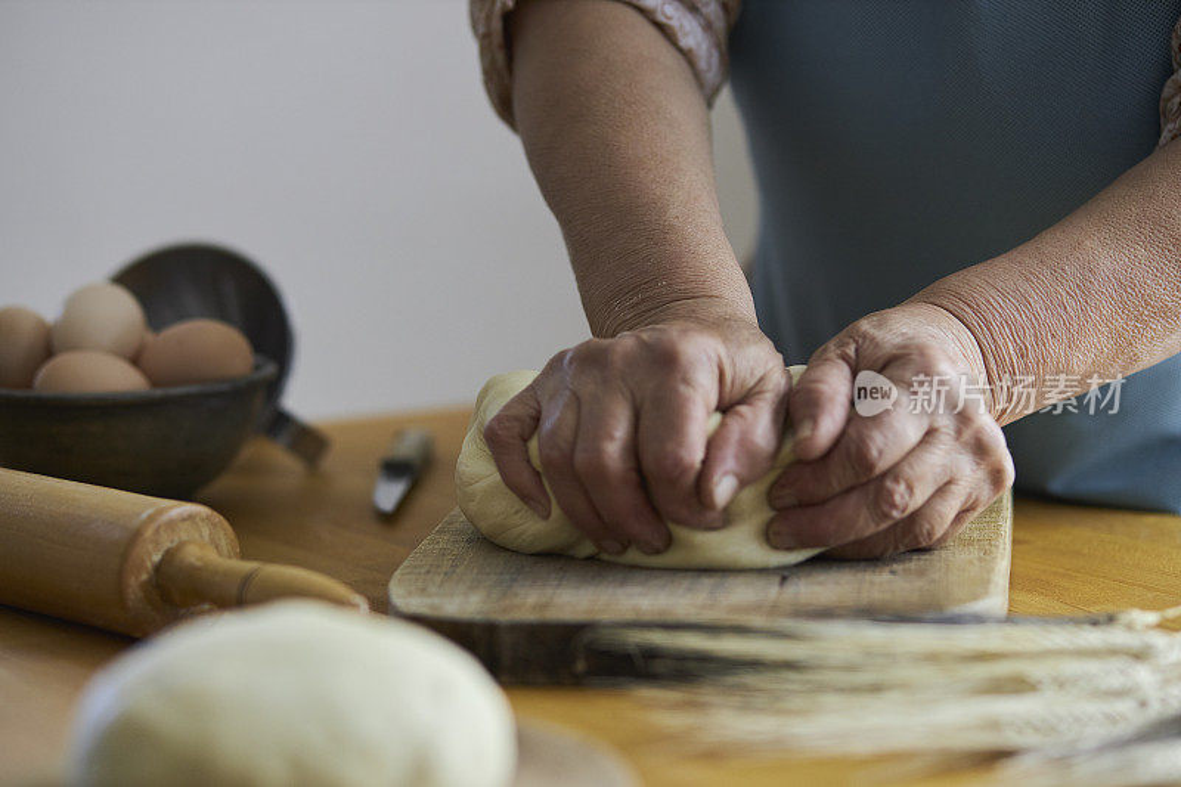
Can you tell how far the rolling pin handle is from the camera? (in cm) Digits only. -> 65.2
